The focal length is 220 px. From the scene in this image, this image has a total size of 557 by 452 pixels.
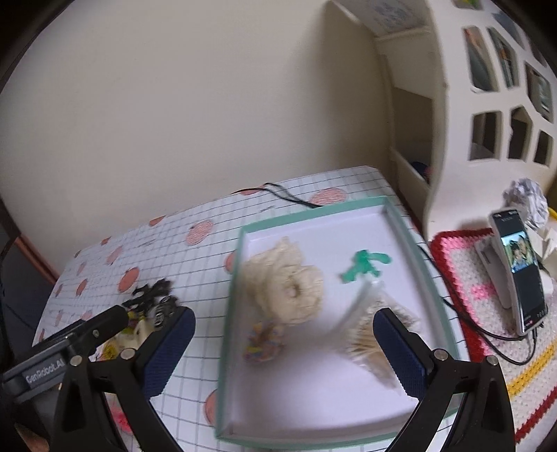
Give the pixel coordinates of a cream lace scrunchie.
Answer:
[285,286]

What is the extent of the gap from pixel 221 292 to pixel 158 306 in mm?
100

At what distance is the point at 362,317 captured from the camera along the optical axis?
0.179 meters

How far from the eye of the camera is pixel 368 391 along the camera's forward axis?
0.142 meters

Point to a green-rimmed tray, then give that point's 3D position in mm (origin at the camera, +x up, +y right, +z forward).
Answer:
(399, 230), at (-3, 162, 255)

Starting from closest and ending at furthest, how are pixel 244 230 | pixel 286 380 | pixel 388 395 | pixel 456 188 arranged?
1. pixel 388 395
2. pixel 286 380
3. pixel 456 188
4. pixel 244 230

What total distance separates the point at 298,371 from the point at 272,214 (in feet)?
0.878

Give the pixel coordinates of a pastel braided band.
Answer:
(262,341)

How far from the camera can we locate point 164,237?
45.0 centimetres

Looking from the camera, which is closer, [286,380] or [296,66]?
[286,380]

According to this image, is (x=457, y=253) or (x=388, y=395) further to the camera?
(x=457, y=253)

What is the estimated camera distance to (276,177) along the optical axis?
0.539m

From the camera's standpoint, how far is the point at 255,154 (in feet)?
1.644

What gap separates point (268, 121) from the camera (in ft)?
1.469

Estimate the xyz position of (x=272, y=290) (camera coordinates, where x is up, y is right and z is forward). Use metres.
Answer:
(-0.066, -0.006, 0.215)

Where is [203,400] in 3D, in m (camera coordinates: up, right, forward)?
(-0.195, -0.088, 0.172)

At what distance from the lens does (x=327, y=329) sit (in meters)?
0.205

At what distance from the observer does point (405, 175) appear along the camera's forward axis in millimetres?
408

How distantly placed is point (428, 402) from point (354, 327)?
15.1cm

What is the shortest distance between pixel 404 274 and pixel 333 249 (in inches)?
3.93
